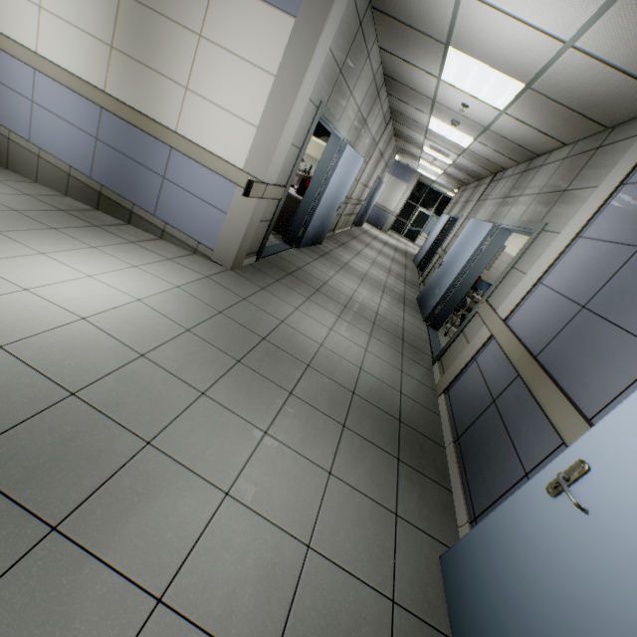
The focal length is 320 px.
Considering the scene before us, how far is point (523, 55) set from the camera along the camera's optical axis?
305 centimetres

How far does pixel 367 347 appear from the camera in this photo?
4000mm

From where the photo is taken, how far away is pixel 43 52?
3785 mm

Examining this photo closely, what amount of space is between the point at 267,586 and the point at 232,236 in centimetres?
340

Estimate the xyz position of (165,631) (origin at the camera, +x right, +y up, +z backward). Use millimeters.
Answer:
(-557, -1140, -1160)

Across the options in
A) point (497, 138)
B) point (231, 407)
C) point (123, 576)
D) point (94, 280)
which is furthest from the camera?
point (497, 138)

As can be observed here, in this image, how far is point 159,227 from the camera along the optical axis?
4.11m

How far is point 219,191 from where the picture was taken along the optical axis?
3.77 metres

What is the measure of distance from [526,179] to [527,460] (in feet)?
16.7

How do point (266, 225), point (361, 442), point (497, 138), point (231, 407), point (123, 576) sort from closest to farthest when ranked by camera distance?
point (123, 576) → point (231, 407) → point (361, 442) → point (266, 225) → point (497, 138)

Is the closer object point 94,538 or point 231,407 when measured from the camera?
point 94,538

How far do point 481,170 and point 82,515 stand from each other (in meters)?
10.0

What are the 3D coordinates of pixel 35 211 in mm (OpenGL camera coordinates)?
(-3138, 1186, -3529)

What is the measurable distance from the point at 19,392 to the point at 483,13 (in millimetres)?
4413

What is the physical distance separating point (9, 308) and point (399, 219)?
2028cm

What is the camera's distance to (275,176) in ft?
12.3

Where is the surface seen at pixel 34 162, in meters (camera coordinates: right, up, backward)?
(-3.82, 2.10, -4.29)

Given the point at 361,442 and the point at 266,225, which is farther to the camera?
the point at 266,225

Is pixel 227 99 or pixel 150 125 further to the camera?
pixel 150 125

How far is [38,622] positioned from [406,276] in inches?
370

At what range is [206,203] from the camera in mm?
3861

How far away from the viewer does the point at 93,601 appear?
1139 millimetres

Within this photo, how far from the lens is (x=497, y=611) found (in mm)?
1426
